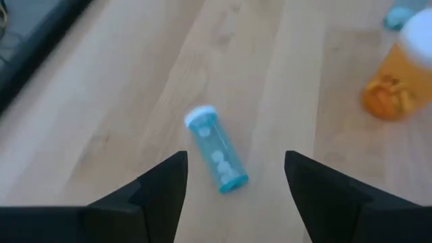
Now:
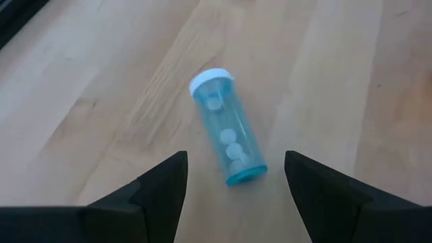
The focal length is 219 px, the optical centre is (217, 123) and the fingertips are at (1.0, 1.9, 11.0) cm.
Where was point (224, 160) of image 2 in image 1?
[216, 175]
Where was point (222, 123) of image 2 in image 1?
[212, 146]
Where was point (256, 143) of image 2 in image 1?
[239, 160]
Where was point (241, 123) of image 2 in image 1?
[226, 146]
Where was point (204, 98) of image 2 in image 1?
[197, 128]
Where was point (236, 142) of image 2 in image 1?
[224, 160]
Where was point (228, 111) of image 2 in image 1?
[215, 137]
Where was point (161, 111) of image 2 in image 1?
[164, 139]
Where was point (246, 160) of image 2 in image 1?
[232, 173]
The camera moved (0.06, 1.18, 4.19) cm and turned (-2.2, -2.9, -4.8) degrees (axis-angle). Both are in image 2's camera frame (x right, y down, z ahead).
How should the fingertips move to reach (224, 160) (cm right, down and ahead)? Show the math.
In image 1: (216, 175)
Lens distortion: small
Without the rotation = (216, 175) rotated by (2.2, 2.9, 4.8) degrees = (223, 166)
Shift in y = 166 - 160 = 6 px, too small to triangulate
Depth by eye ≈ 11.4 cm
Right of the camera = (x - centre x) × depth / focal length = (224 - 217) × 11.4 / 219 = 0.4 cm
Down from the camera = (y - centre y) × depth / focal length = (160 - 123) × 11.4 / 219 = 1.9 cm
Offset = (right, down, depth) - fingertips = (0.4, 1.9, 11.4) - (1.0, 1.9, 11.0) = (-0.6, 0.0, 0.4) cm
Between the fingers? yes
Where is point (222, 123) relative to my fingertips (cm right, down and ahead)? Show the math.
In image 1: (212, 146)
Lens distortion: small, but the parallax is too slight for a reliable depth
Depth by eye ≈ 11.7 cm
Right of the camera = (x - centre x) × depth / focal length = (222 - 217) × 11.7 / 219 = 0.3 cm
Down from the camera = (y - centre y) × depth / focal length = (123 - 123) × 11.7 / 219 = 0.0 cm
Offset = (right, down, depth) - fingertips = (0.3, 0.0, 11.7) - (1.0, 1.9, 11.0) = (-0.7, -1.9, 0.7) cm
Between the fingers? maybe
